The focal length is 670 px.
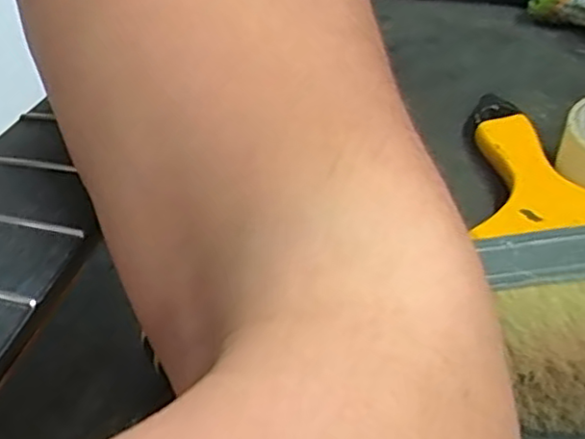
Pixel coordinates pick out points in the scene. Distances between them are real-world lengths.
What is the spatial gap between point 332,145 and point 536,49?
463 millimetres

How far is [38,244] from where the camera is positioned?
0.491 ft

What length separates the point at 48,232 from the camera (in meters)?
0.153

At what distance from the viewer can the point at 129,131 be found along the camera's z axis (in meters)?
0.126

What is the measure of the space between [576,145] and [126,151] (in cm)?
26.3

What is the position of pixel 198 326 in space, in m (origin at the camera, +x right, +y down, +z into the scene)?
(-0.014, 0.016, 0.101)

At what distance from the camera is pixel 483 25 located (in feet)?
1.802

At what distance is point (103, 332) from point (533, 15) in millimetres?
401

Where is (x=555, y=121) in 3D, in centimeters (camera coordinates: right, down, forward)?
(15.5, -5.8, 43.0)

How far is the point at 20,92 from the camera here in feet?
3.361

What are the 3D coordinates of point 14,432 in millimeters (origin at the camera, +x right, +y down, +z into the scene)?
(-105, 81, 240)

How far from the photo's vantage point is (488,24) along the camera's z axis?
0.545 m

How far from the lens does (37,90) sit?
39.01 inches

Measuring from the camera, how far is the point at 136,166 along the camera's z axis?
4.88 inches

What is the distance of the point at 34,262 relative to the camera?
145mm

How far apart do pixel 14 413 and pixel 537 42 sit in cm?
44.2
